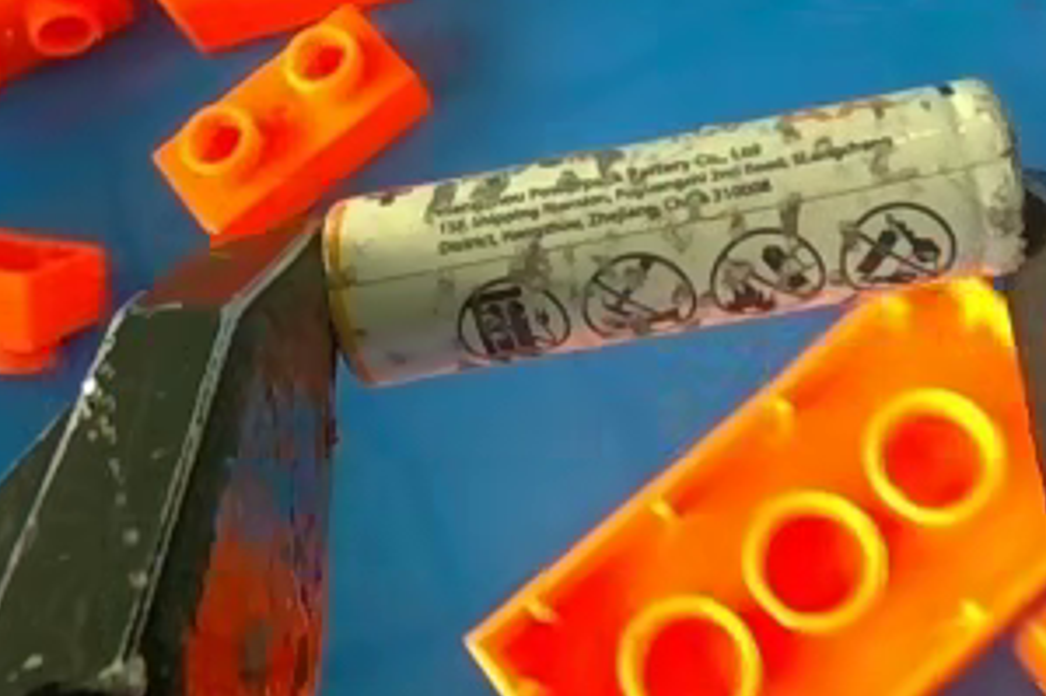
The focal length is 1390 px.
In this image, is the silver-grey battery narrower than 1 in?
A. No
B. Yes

B

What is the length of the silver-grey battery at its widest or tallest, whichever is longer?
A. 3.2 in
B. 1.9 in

B

